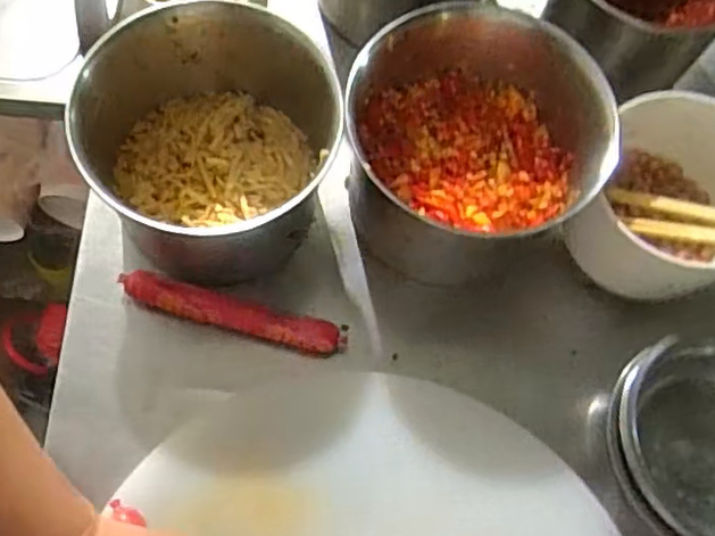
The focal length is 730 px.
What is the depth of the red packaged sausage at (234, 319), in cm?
54.5
